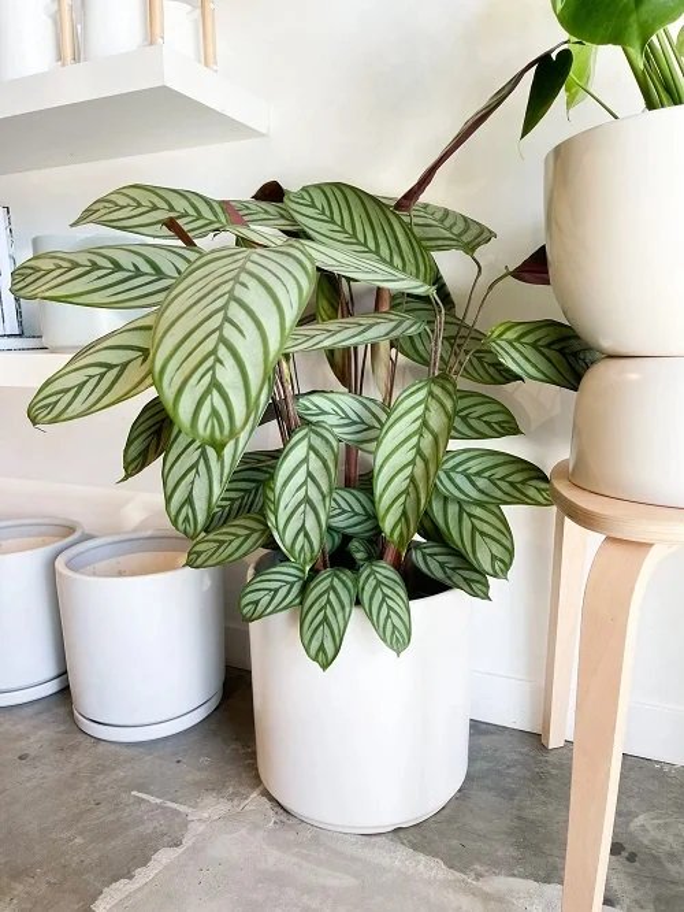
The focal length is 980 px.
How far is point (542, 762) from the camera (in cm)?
156.0
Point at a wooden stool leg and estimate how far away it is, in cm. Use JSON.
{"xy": [601, 714], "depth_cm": 106.1}
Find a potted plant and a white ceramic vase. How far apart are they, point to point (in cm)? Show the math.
Potted plant: pixel (331, 467), depth ≈ 117.1 cm
White ceramic vase: pixel (364, 718), depth ≈ 130.8 cm
Difference across the image ≈ 33.9 cm
Depth difference = 130.8 - 117.1 = 13.7 cm
Straight-line distance = sqrt(difference across the image^2 + depth difference^2) = sqrt(33.9^2 + 13.7^2) = 36.6 cm
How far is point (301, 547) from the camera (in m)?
1.15
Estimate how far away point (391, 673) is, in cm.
130.3
